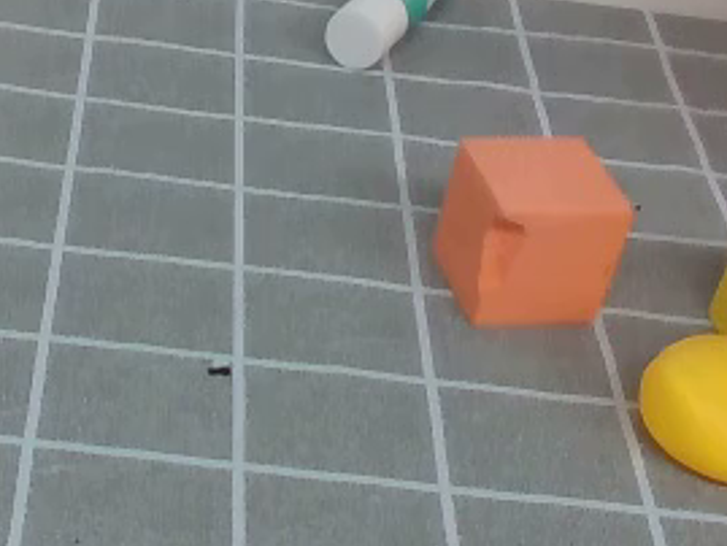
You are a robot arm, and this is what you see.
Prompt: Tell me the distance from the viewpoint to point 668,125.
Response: roughly 58.8 cm

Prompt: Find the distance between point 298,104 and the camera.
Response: roughly 55.5 cm

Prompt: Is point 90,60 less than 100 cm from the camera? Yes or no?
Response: yes

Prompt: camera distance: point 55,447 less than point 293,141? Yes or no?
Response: yes

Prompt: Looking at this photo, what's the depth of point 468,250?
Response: roughly 47.1 cm

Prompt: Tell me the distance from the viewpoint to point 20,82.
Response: roughly 53.2 cm

